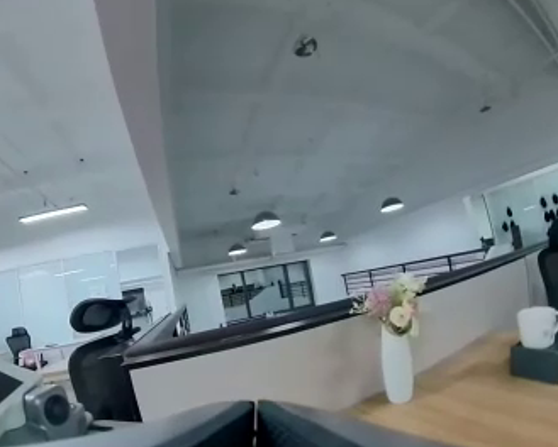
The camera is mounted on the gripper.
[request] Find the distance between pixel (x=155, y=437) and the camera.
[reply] It's roughly 0.052m from the lens.
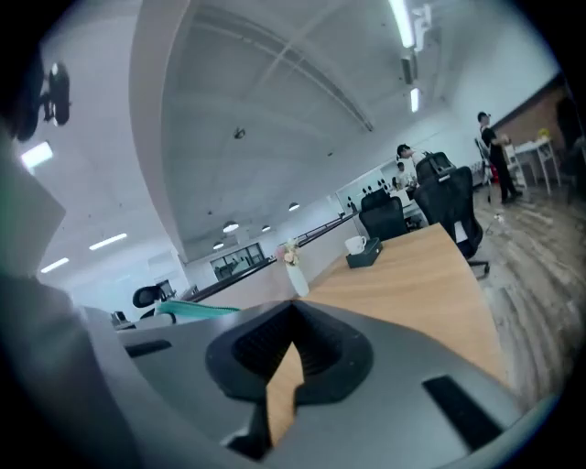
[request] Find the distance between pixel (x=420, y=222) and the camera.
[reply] It's roughly 1.038m from the lens.
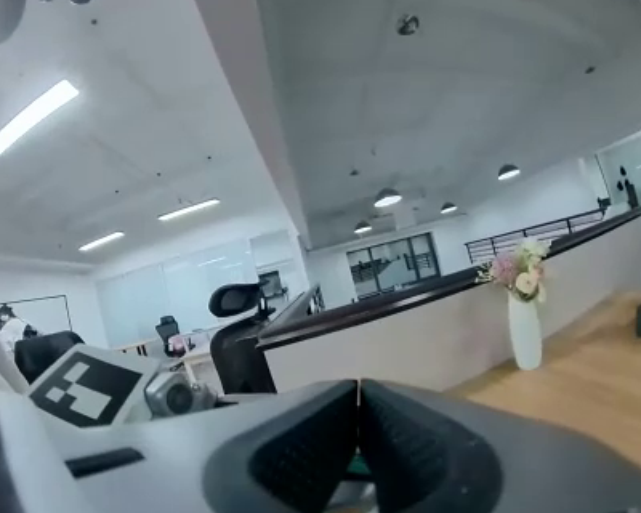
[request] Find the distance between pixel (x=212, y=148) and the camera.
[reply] It's roughly 3.586m from the lens.
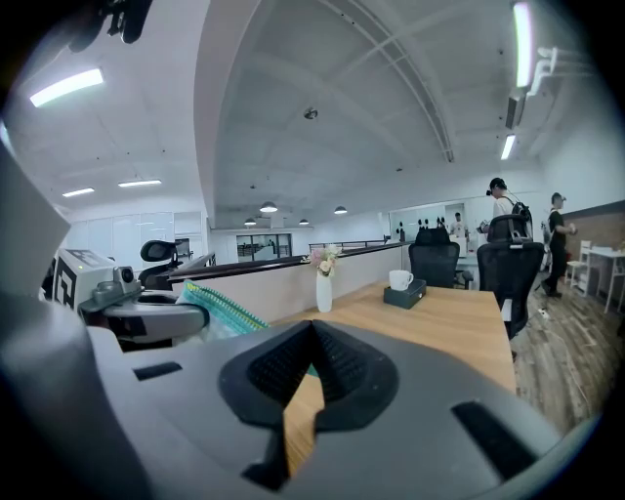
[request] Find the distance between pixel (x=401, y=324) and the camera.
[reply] It's roughly 0.470m from the lens.
